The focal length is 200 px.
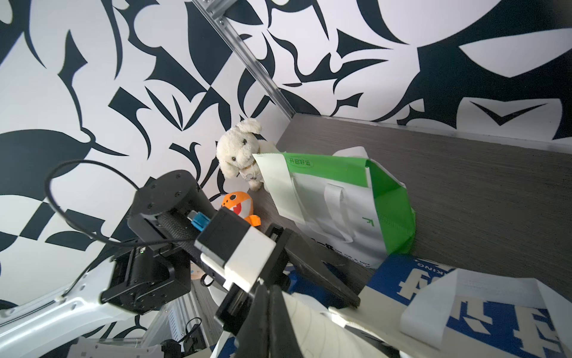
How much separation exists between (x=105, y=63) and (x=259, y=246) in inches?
24.58

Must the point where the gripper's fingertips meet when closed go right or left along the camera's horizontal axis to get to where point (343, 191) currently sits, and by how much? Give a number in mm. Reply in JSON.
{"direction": "right", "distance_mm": 84}

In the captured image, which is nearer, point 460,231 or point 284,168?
point 284,168

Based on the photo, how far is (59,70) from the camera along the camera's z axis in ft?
1.478

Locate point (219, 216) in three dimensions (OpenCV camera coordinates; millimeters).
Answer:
(-37, 22, 133)

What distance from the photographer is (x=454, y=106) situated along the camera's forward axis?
377 mm

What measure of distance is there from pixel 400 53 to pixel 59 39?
0.708 metres

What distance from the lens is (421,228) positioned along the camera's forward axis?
37.1 cm

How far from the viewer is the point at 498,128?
0.357 metres

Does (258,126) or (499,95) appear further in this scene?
(258,126)

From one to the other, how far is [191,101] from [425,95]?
0.609 metres

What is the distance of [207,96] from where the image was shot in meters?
0.645

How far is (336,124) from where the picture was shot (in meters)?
0.618

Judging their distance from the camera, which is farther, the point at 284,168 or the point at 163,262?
the point at 284,168

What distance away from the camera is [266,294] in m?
0.085

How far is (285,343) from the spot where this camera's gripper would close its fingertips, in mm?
35

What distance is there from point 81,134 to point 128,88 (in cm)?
15.7

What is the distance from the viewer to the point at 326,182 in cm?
26.2

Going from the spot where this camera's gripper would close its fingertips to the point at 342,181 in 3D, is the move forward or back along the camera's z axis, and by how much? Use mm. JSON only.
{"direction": "forward", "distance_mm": 146}

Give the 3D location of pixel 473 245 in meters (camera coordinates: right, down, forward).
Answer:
(0.315, 0.095, 0.318)

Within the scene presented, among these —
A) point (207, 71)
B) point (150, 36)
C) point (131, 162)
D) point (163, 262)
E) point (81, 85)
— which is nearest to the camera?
point (163, 262)

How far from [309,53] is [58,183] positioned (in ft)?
2.295

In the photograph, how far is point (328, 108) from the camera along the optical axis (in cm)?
64.9

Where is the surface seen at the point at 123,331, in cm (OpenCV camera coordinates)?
(-55.3, 51.6, 73.0)

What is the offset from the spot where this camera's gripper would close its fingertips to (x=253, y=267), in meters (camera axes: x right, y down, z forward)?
(-0.013, -0.002, 0.025)

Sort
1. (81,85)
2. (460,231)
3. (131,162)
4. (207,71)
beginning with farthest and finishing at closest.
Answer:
(207,71) > (131,162) > (81,85) > (460,231)

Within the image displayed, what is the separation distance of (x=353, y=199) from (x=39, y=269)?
79.9cm
